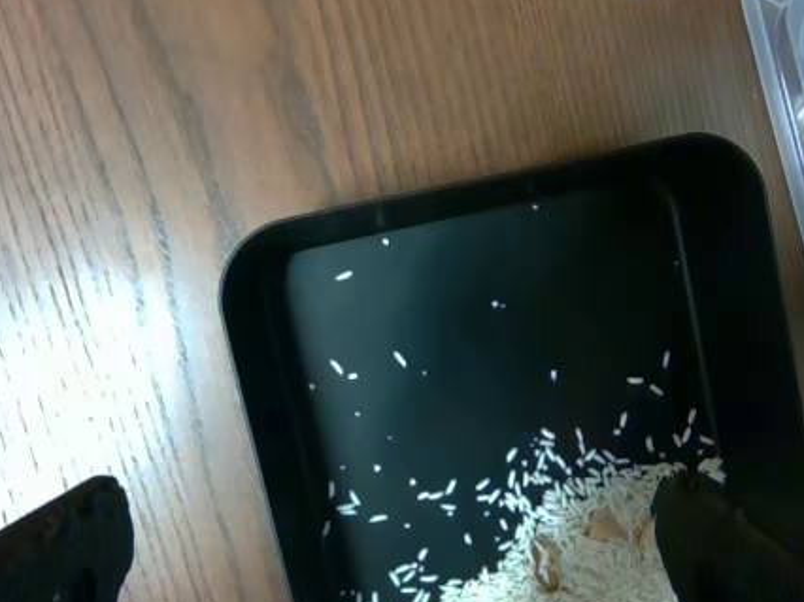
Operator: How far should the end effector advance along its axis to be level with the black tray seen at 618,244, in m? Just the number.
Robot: 0.155
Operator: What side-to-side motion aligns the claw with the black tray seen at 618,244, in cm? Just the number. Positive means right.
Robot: 9.0
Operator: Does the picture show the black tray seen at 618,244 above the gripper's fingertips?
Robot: yes
